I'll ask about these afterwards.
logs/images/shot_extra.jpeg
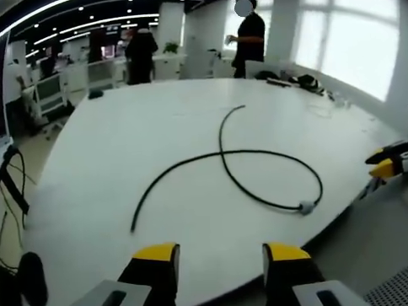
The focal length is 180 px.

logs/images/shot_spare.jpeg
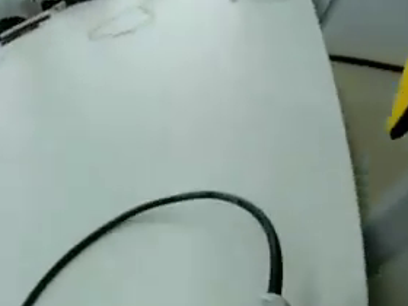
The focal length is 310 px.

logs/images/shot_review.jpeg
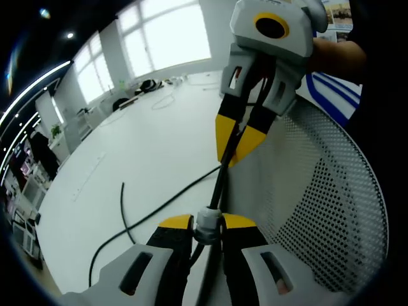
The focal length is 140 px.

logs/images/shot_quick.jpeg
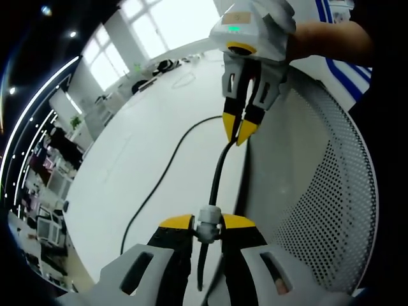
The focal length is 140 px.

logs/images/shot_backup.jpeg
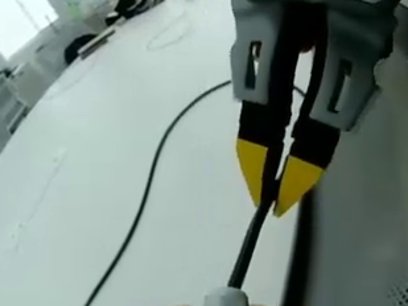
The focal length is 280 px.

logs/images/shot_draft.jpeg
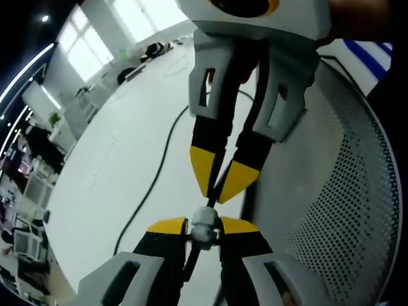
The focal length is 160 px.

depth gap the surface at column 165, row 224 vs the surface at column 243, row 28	1.3 inches
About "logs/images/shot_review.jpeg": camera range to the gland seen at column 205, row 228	3.8 inches
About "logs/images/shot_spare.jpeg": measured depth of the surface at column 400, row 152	54.6 inches
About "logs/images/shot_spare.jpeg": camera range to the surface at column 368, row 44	78.5 inches
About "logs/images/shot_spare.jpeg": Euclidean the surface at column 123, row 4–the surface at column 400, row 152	57.0 inches
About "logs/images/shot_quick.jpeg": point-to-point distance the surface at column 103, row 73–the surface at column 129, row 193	156.2 inches
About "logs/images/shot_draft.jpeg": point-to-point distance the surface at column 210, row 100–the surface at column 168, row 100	22.5 inches
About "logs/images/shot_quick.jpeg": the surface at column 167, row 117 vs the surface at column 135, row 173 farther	the surface at column 167, row 117
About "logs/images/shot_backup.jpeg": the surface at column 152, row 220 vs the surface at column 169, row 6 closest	the surface at column 152, row 220
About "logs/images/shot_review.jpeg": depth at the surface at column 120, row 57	70.6 inches
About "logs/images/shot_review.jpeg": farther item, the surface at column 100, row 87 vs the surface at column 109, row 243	the surface at column 100, row 87
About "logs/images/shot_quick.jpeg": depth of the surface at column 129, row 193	15.5 inches
